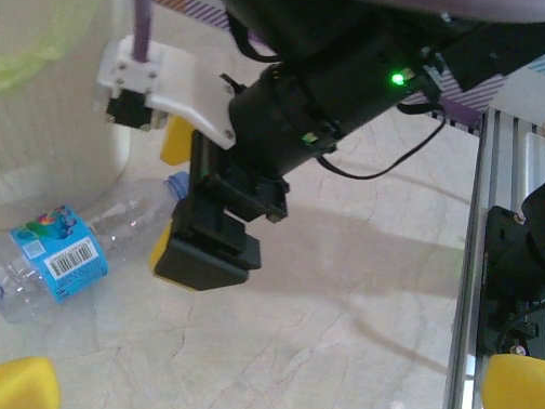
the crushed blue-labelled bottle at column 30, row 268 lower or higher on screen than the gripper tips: Higher.
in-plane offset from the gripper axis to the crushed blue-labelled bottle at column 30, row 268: Left by 18.4 centimeters and down by 10.7 centimeters.
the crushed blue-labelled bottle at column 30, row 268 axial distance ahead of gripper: 21.1 centimeters.
